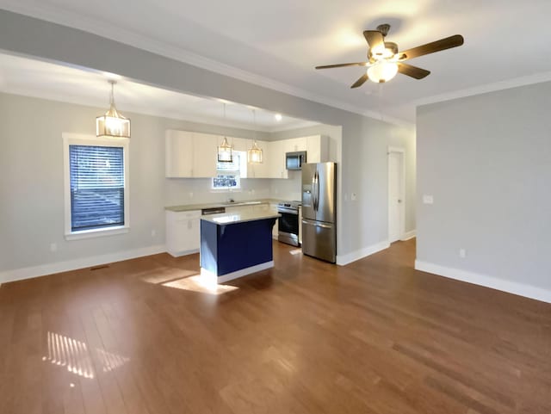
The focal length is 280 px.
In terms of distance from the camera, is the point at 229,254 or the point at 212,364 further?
the point at 229,254

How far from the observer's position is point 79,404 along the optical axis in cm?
194

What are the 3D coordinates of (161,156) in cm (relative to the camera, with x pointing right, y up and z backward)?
(-228, 102, -558)

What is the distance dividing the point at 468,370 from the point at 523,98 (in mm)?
3477

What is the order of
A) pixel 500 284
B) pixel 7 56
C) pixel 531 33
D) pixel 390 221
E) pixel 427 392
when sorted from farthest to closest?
1. pixel 390 221
2. pixel 500 284
3. pixel 7 56
4. pixel 531 33
5. pixel 427 392

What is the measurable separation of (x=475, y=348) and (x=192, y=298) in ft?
10.2

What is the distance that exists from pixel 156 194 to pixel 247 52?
12.0 feet

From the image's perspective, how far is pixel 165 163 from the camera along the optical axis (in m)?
5.64

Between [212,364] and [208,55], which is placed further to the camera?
[208,55]

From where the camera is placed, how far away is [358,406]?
1927mm

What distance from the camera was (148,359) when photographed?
2410 millimetres

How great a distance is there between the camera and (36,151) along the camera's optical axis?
4.25 metres

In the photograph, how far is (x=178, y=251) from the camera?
5.38 m

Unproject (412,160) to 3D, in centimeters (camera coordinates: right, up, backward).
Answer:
(345, 117, -701)

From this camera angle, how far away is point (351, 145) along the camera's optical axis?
5137 millimetres

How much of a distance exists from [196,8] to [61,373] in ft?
10.1

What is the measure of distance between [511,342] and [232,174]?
569 cm

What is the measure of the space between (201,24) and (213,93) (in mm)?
827

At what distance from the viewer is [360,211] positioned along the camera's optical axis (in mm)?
5441

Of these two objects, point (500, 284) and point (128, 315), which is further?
point (500, 284)

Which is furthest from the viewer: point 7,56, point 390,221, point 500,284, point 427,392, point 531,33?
point 390,221

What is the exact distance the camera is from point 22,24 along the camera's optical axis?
2.13 metres

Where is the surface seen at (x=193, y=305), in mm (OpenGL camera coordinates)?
(-1005, -1210, -3406)
